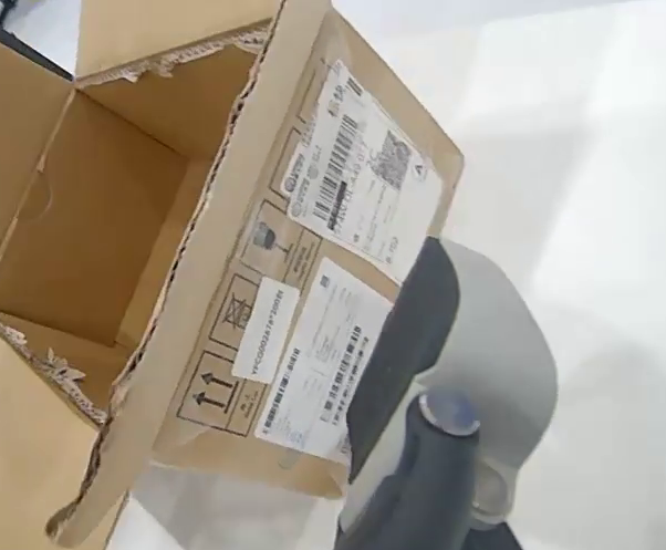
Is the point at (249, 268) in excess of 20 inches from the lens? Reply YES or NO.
NO

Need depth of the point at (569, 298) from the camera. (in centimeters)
32.0 centimeters

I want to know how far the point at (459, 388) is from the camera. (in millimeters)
90 millimeters

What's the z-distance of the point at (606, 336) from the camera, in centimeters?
30.5 centimeters

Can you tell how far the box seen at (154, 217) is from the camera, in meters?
0.541 meters

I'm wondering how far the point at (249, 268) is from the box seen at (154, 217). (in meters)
0.340 meters

